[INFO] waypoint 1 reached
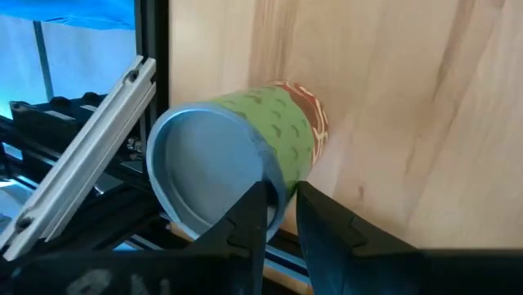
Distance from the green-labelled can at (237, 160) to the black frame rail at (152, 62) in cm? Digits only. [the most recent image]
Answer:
14.0
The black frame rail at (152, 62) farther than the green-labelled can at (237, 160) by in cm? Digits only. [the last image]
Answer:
9.5
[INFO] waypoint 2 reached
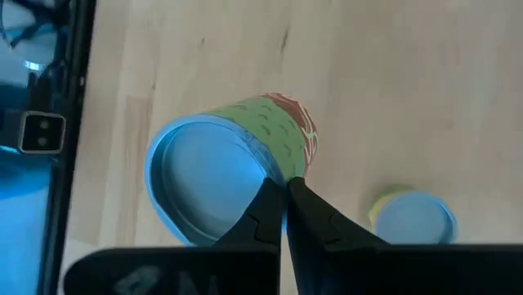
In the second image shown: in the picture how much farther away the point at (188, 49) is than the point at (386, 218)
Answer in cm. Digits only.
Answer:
6.9
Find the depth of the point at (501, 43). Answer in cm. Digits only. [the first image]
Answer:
11.5
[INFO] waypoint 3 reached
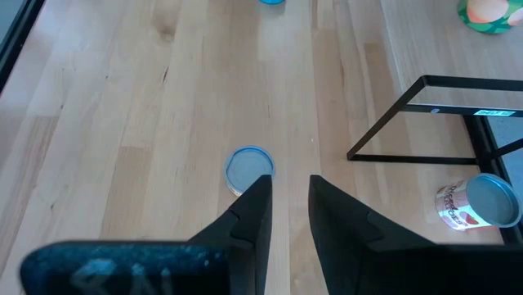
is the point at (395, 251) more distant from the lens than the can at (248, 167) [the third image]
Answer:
no
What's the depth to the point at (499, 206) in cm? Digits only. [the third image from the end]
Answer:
13.5
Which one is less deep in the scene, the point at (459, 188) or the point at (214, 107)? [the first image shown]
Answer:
point at (214, 107)
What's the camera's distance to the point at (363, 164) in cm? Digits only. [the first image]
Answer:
16.0
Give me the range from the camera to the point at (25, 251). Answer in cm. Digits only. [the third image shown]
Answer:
30.6
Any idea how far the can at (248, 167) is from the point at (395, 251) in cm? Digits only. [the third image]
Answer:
28.8
